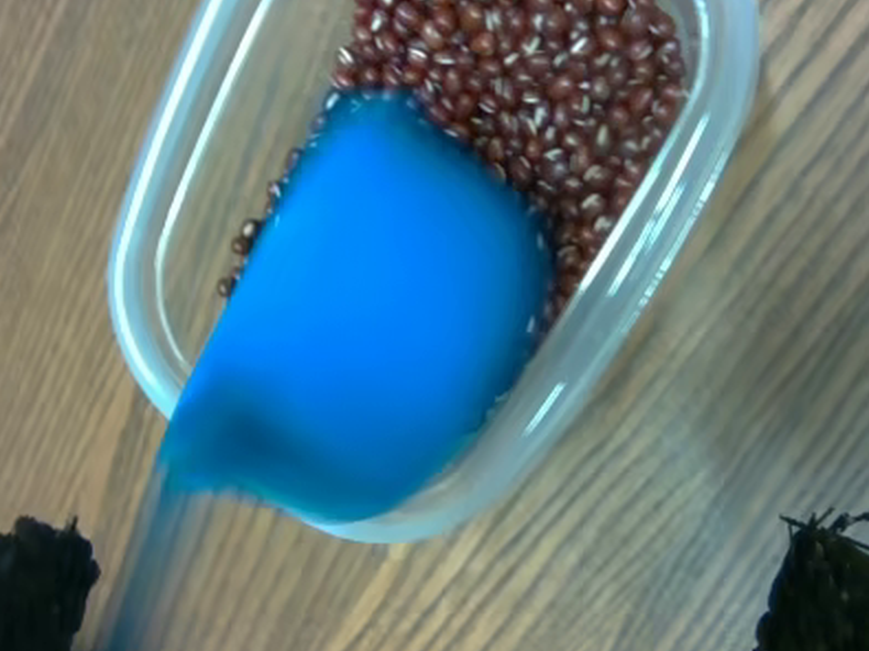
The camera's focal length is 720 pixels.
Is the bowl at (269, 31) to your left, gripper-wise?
Yes

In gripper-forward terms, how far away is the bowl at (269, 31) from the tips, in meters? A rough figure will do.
Around 0.11 meters

